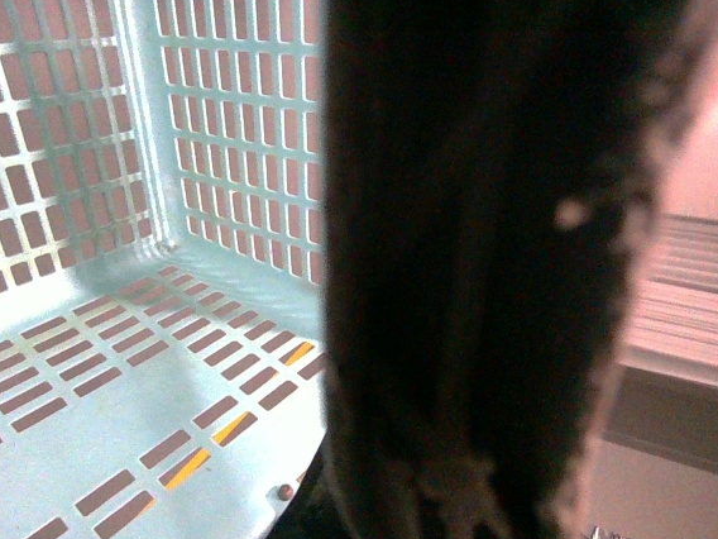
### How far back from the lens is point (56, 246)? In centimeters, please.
Somewhere near 29.1 cm.

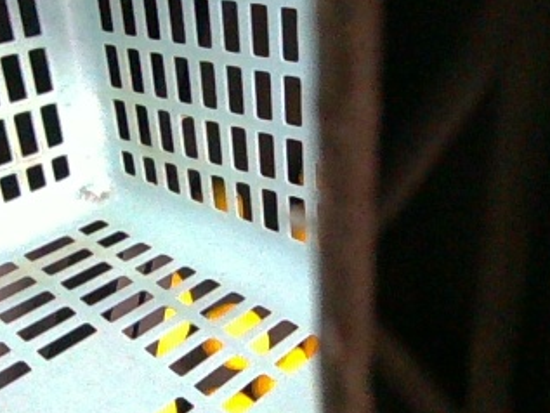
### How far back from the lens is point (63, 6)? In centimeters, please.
Somewhere near 32.1 cm.

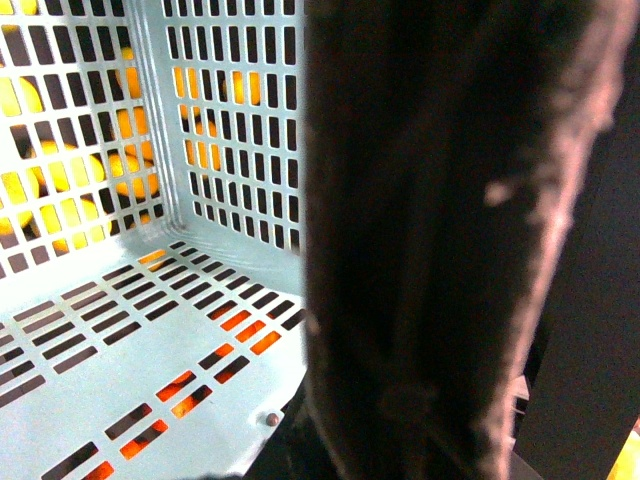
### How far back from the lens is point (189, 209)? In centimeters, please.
Somewhere near 33.4 cm.

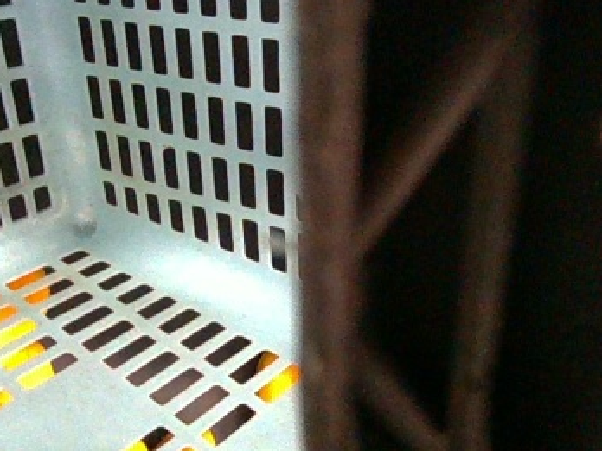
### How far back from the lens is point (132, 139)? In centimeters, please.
Somewhere near 32.2 cm.

